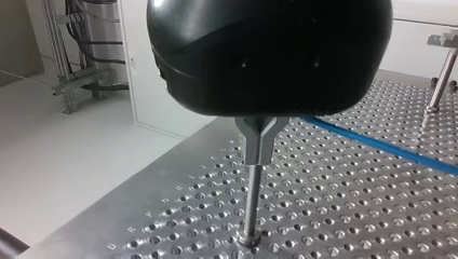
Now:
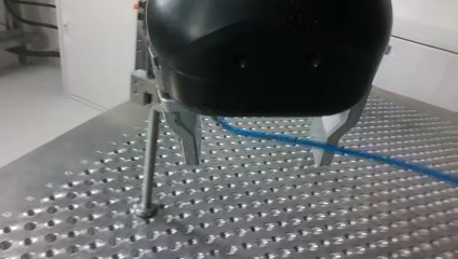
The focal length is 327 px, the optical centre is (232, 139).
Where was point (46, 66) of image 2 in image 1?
[117, 99]
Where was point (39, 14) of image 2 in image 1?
[108, 52]
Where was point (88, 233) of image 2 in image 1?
out of view
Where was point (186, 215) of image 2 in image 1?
[293, 243]
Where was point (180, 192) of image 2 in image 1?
[281, 217]
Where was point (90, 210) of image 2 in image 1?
[191, 240]
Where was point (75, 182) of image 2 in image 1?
[172, 210]
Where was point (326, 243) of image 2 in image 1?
out of view
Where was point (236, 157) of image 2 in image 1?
[333, 174]
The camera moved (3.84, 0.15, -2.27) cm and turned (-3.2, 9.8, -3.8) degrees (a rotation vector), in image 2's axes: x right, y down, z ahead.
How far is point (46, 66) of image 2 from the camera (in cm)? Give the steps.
Match in image 1: (117, 99)
Lens distortion: small
Corrected for the turn = (117, 99) rotated by (3.2, -9.8, 3.8) degrees = (52, 66)
Parallax in x = 52 - 46 = 6 px, too small to triangulate
Depth ≈ 192.9 cm
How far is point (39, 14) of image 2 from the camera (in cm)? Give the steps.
Match in image 1: (108, 52)
Lens distortion: small
Corrected for the turn = (108, 52) rotated by (3.2, -9.8, 3.8) degrees = (43, 13)
Parallax in x = 43 - 39 = 4 px, too small to triangulate
Depth ≈ 177.8 cm
